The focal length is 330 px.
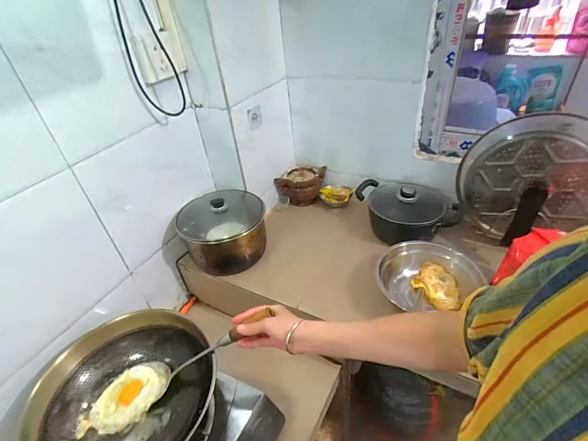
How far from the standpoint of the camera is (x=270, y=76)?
3.922ft

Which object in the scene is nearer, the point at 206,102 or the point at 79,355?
the point at 79,355

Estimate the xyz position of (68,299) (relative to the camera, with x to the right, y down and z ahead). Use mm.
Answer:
(-530, 185, 780)

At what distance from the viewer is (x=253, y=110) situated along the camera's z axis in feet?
2.949

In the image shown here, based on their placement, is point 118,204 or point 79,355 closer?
point 79,355

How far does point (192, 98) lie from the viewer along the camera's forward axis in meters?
0.847

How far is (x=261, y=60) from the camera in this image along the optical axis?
112.2 cm

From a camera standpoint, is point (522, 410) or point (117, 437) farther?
point (117, 437)

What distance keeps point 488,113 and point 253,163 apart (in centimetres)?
91.2

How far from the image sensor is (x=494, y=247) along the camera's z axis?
33.58 inches

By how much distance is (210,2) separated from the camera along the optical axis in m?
1.022

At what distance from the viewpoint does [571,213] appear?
30.23 inches

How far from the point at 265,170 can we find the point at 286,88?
254 mm

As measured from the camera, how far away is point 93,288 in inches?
32.02

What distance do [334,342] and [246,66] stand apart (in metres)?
1.004

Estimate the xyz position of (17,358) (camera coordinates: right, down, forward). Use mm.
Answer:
(-591, 295, 712)

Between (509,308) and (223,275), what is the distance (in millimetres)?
700

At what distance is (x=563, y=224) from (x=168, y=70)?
96.9 centimetres

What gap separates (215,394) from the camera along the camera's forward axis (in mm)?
663

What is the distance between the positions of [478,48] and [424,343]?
65.28 inches

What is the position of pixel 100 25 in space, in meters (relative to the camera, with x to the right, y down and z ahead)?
(-0.352, -0.354, 0.605)

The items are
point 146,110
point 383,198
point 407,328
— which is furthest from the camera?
point 383,198

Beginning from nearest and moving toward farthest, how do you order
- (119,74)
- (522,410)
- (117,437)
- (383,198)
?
(522,410)
(117,437)
(119,74)
(383,198)
